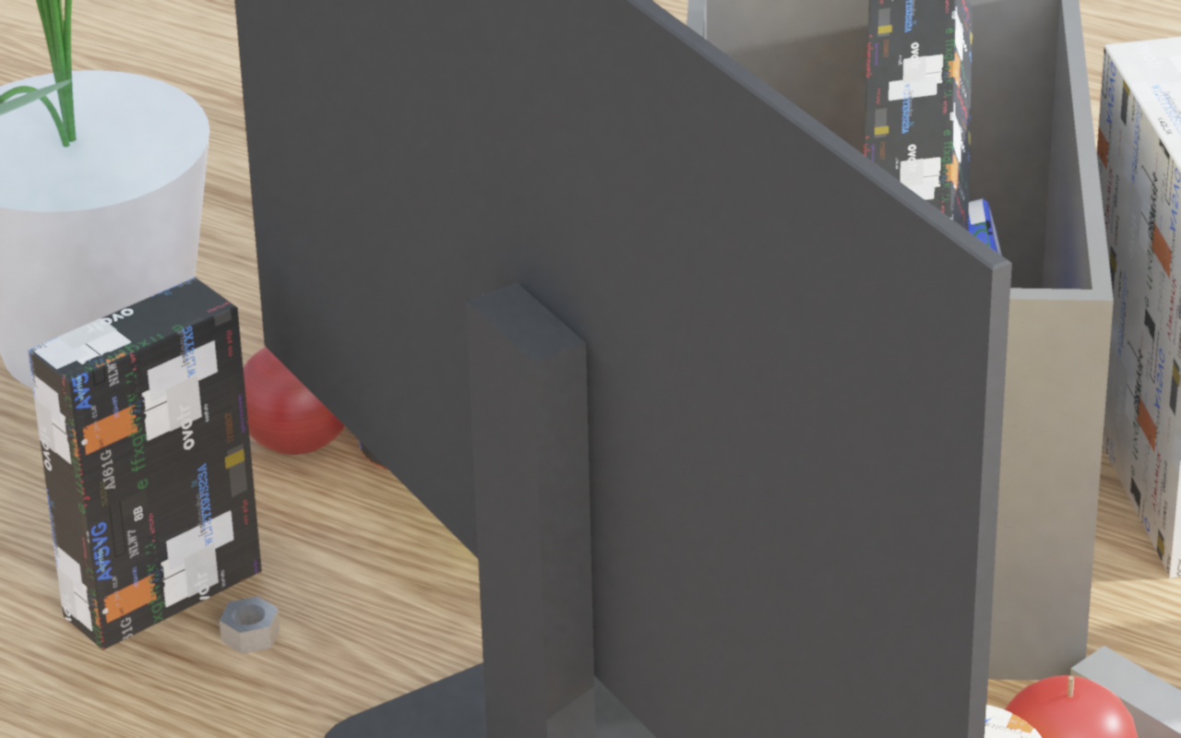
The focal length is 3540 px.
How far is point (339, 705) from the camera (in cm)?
170.2
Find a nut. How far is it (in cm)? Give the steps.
Location: (249, 624)
Opposite edges: (220, 631), (279, 619)
Apparent size = √((279 - 220)² + (631 - 619)²) = 60 px
True size ≈ 2.9 cm
Depth = focal length × true size / apparent size = 3540 × 2.9 / 60 = 171.1 cm
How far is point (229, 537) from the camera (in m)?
1.763
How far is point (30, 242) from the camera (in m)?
1.844
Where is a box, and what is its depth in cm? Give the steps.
Location: (147, 460)
Opposite edges: (45, 477), (250, 450)
Apparent size = √((250 - 45)² + (477 - 450)²) = 207 px
True size ≈ 10.3 cm
Depth = focal length × true size / apparent size = 3540 × 10.3 / 207 = 176.1 cm
